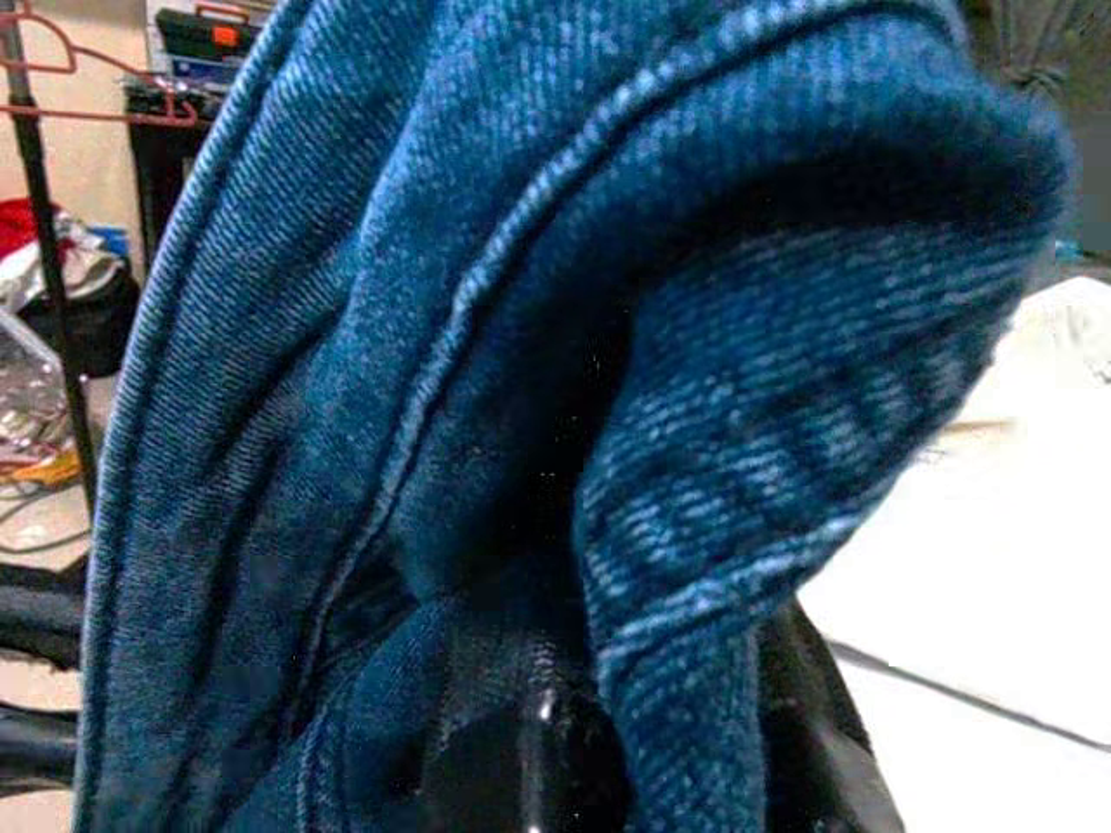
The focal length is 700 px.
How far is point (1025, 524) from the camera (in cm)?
30.1
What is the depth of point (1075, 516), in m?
0.306
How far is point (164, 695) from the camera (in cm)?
9.3
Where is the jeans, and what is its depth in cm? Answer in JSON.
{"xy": [523, 346], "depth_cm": 5.9}
